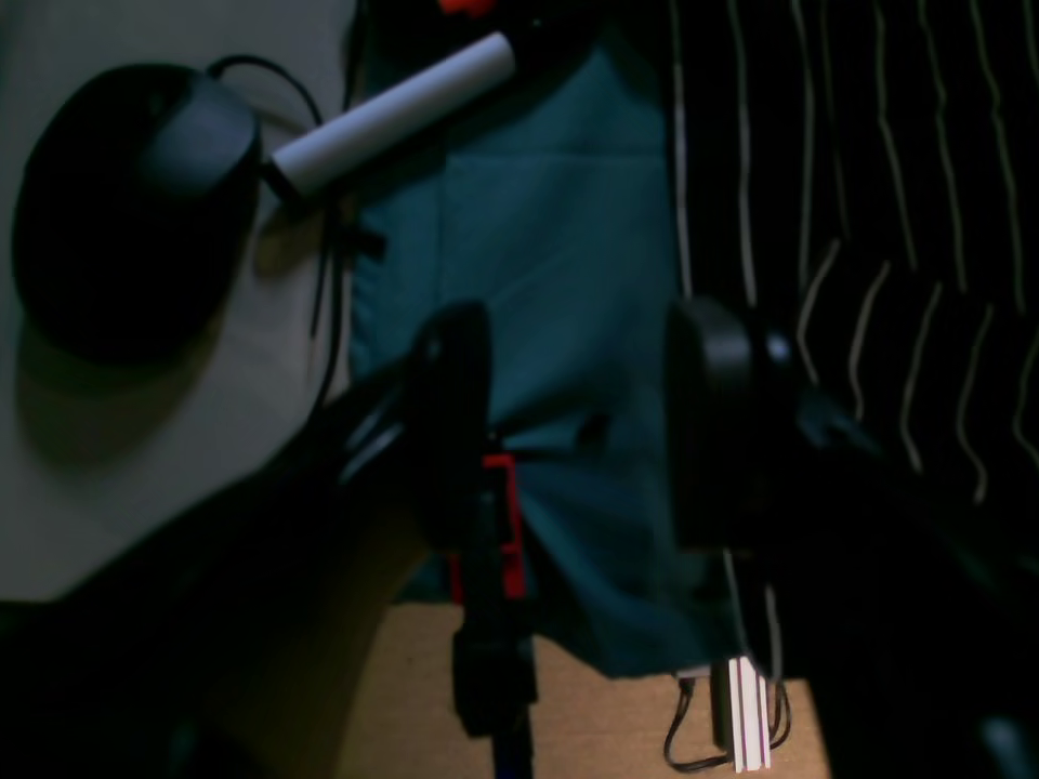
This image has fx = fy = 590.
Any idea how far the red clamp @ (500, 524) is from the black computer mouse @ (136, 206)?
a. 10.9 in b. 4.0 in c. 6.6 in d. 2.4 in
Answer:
c
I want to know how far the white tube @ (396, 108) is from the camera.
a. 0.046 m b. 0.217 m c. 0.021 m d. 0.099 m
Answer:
b
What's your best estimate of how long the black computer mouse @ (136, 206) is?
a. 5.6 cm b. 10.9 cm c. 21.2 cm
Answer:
b
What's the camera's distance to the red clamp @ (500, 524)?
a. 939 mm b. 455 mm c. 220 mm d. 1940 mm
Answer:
c
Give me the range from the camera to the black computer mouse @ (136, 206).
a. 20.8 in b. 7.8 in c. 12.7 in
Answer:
b
